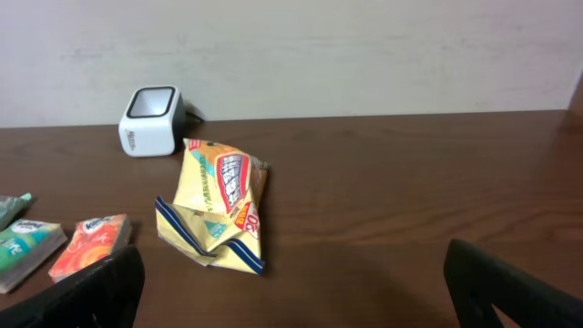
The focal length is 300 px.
In camera coordinates, the spot at pixel (182, 30) has a depth of 53 cm.
Measured point to point, the spot at pixel (76, 281) and the spot at pixel (285, 286) are 23 cm apart.
The distance from the camera to the spot at pixel (531, 60) is 55 cm.
The spot at pixel (557, 127) sits 53 cm from the camera.
The camera sees the spot at pixel (285, 286) at a depth of 27 cm.
Looking through the camera, the spot at pixel (574, 235) is about 31 cm away.
Seen from the camera, the spot at pixel (486, 153) lies at a depth of 46 cm.
